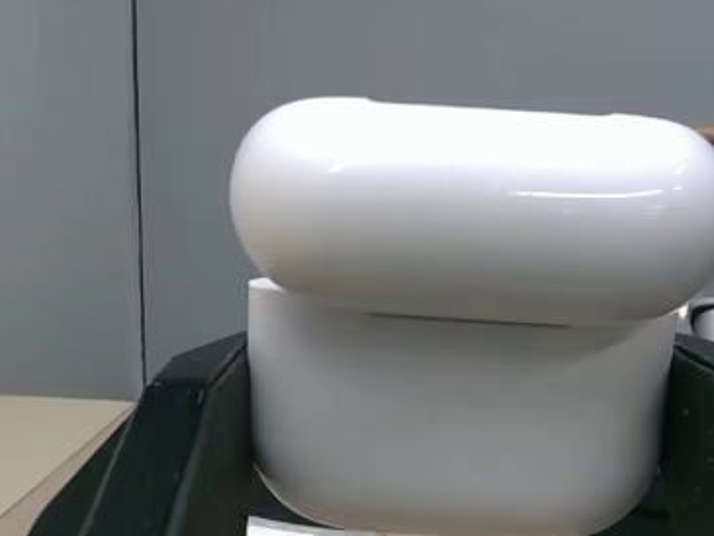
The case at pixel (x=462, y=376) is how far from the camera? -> approx. 8.5 centimeters
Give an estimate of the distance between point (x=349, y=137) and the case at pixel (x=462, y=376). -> approx. 2.9 centimeters
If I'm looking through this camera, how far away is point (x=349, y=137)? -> approx. 7.6 centimeters
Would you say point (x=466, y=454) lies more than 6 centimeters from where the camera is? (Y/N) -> Y
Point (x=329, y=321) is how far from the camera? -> approx. 8.6 centimeters
